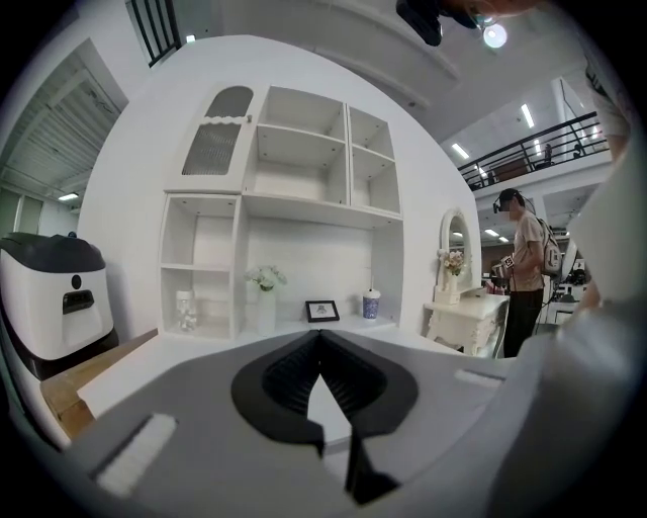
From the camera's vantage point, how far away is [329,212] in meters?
0.638

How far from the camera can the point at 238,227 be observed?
1.533 ft

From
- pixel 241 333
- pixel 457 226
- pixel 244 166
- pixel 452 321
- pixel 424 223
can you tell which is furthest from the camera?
pixel 457 226

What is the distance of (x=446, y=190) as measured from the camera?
122.0 centimetres

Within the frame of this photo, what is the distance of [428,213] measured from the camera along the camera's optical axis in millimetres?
1076

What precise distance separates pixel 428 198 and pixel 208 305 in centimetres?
168.3

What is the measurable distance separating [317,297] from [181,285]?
0.631 m

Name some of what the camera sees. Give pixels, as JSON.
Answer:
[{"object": "person", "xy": [526, 273]}]

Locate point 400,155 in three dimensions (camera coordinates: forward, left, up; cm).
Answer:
(102.1, -65.3, 82.1)

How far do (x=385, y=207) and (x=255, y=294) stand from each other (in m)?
0.797

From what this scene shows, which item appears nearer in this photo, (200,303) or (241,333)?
(241,333)

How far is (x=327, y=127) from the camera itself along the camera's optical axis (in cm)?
79.6

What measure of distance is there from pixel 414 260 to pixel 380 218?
0.569m

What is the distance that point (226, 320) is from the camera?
23.19 inches

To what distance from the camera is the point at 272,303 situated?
1.769 ft

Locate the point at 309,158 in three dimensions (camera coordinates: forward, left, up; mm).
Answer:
(707, 53, 506)

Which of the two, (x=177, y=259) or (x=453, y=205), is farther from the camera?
(x=453, y=205)

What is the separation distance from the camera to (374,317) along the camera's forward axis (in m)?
0.693
